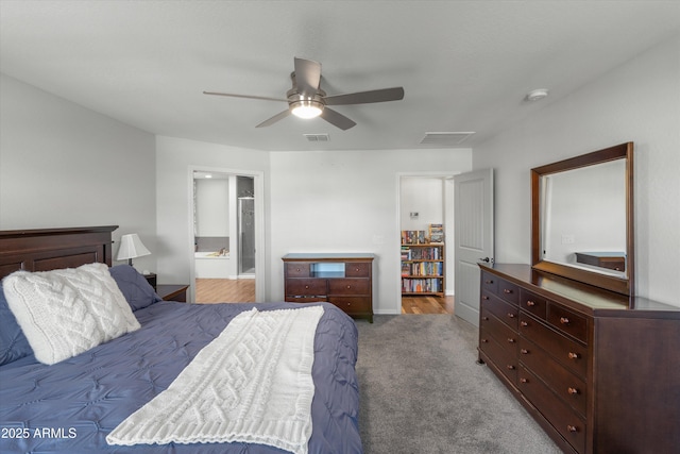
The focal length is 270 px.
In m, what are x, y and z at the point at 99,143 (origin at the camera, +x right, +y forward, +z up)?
(-2.41, 2.66, 0.84)

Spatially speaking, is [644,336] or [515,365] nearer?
[644,336]

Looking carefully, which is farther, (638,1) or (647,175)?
(647,175)

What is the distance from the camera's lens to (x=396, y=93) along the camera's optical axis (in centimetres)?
163

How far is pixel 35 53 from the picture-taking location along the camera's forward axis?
66.2 inches

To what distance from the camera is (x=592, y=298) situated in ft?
5.30

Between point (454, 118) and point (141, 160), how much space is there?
11.9 ft

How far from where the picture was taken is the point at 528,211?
2.78 meters

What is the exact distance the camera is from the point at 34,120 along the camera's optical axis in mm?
2115

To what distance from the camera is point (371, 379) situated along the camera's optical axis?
240cm

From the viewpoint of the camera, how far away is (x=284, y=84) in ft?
6.83

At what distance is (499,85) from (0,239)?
3.74 metres

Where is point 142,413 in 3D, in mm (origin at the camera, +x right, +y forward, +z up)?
(-721, 971, -680)

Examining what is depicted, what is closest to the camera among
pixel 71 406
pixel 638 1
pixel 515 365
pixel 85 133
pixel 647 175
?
pixel 71 406

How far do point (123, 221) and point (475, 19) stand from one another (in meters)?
3.61

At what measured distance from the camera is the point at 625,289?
5.52 feet

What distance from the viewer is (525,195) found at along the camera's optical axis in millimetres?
2826

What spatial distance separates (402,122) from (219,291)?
14.8 ft

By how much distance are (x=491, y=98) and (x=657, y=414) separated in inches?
92.0

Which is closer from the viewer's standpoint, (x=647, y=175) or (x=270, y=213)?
(x=647, y=175)

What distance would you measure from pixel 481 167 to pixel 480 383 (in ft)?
8.90

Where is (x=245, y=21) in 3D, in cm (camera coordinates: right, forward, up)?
(-50, 142, 109)

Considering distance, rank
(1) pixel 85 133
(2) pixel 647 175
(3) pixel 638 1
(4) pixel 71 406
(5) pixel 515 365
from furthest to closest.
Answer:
(1) pixel 85 133
(5) pixel 515 365
(2) pixel 647 175
(3) pixel 638 1
(4) pixel 71 406
